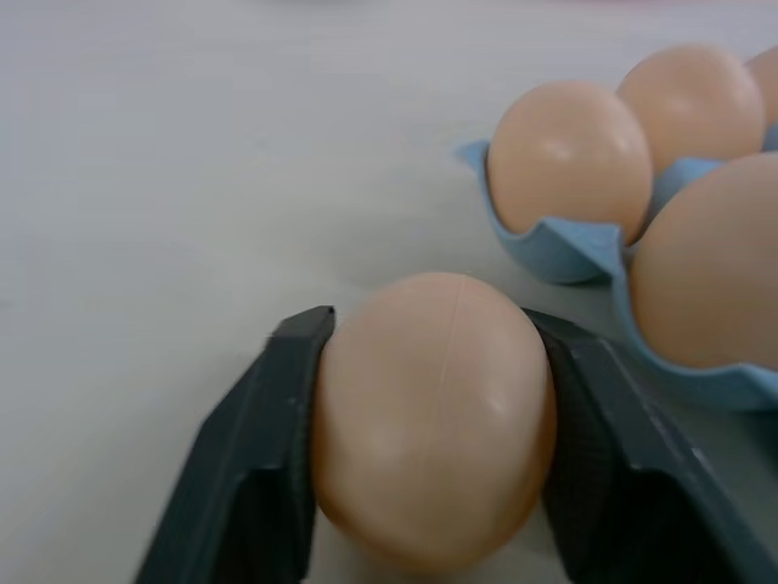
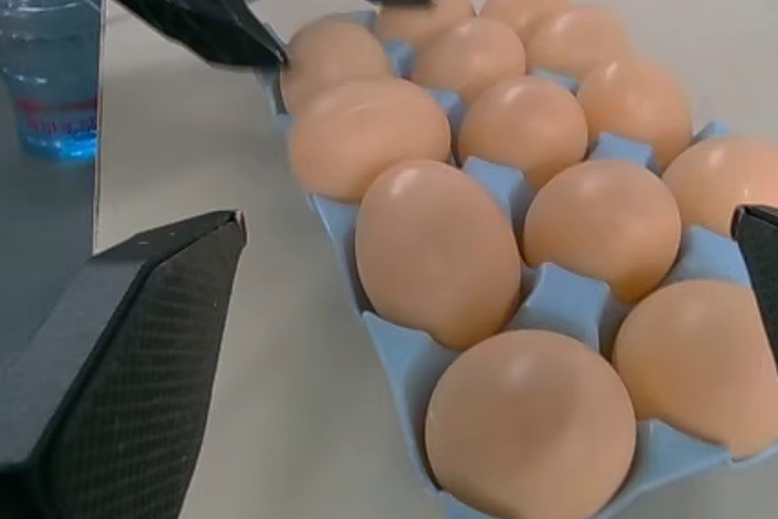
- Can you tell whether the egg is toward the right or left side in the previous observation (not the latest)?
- right
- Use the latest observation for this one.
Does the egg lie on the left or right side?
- right
